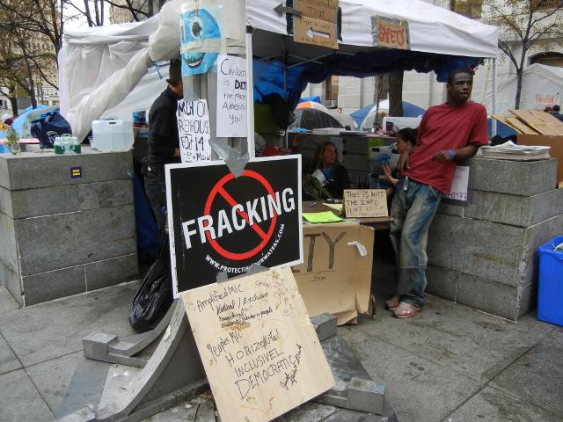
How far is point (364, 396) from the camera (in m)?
2.260
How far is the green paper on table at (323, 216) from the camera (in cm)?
378.3
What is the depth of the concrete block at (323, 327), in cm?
298.0
